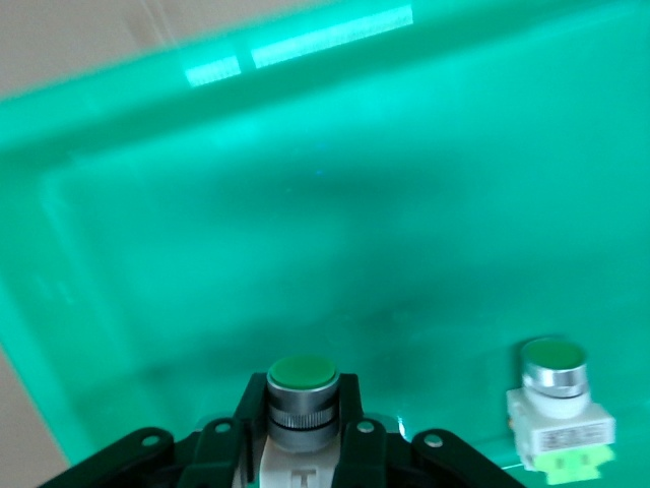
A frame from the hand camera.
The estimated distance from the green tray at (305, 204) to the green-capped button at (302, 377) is 7.5 cm.
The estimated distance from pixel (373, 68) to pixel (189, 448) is 15.0 cm.
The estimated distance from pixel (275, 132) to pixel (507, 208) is 11.0 cm.
